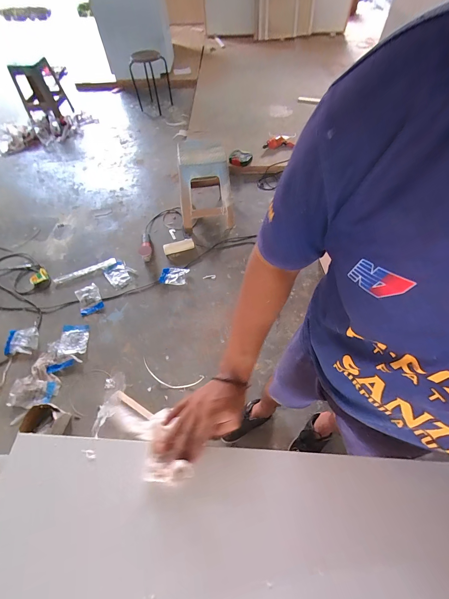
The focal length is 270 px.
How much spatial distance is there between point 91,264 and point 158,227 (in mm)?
505

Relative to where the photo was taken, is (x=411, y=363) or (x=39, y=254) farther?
(x=39, y=254)

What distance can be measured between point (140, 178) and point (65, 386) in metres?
1.643

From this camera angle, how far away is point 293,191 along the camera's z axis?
0.261m

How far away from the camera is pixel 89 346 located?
1452 mm

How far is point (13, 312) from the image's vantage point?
156.5 cm

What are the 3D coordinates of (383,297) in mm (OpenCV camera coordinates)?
(134, -2, 225)

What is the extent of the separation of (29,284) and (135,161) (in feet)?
4.307

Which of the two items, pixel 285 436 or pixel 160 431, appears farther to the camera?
pixel 285 436

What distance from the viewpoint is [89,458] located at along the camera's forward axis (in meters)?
0.393

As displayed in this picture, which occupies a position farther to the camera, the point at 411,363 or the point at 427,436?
the point at 427,436

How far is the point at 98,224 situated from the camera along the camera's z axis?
1935 millimetres

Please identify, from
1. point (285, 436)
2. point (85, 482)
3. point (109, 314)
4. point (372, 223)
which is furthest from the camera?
point (109, 314)

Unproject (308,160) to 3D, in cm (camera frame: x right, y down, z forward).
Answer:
(7.2, -11.8, 22.6)

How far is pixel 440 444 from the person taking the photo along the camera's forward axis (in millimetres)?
316

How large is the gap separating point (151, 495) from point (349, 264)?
1.317 feet

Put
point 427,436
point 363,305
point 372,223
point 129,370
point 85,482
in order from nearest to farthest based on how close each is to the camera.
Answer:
1. point 372,223
2. point 363,305
3. point 427,436
4. point 85,482
5. point 129,370

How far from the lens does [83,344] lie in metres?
1.445

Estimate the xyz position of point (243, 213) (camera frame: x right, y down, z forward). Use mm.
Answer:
(141, -630, 1951)

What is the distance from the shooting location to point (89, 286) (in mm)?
1629

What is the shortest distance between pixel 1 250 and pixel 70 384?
1.221 m

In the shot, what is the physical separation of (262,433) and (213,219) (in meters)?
1.339

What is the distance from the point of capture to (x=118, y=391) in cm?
131.4
